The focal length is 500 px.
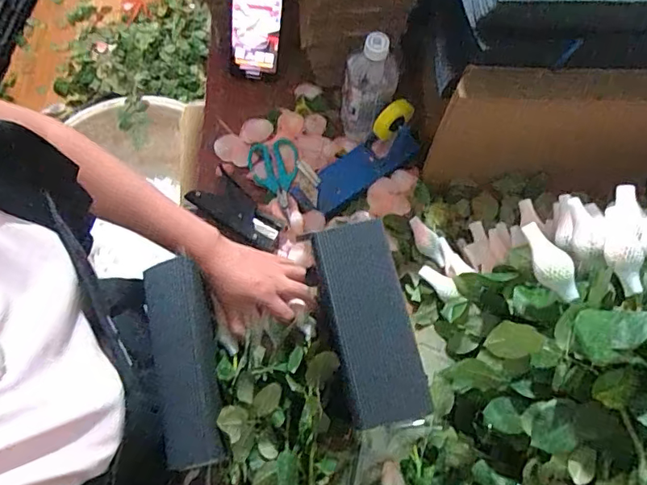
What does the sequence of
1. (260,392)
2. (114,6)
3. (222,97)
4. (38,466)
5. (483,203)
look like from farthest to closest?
(114,6) > (222,97) > (483,203) > (260,392) > (38,466)

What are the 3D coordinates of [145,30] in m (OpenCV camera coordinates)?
(-0.650, -0.777, 1.833)

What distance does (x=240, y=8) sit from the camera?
0.737 m

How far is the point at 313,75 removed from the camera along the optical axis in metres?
0.799

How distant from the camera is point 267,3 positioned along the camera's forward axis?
2.406 ft

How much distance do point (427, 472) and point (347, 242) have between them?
1.024 feet

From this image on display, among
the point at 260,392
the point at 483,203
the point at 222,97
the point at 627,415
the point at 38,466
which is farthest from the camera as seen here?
the point at 222,97

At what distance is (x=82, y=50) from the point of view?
185.5cm

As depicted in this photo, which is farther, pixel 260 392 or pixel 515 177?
pixel 515 177

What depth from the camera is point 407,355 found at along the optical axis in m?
0.525

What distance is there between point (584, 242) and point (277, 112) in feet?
1.621

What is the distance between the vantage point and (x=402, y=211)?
758 mm

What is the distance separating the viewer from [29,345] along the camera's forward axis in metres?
0.274

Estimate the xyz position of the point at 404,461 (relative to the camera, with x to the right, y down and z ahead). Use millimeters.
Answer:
(99, 269, 615)

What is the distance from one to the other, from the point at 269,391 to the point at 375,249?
20.7 centimetres

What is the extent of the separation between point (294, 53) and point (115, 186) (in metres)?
0.381

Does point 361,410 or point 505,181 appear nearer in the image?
point 361,410

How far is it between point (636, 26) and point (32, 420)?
60.1 centimetres

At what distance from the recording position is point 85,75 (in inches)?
72.00

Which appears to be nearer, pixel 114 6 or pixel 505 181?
pixel 505 181

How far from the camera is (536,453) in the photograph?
0.548 m

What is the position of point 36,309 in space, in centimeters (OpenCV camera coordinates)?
(-16.6, 3.9, 29.1)

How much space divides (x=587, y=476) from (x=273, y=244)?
0.471 metres
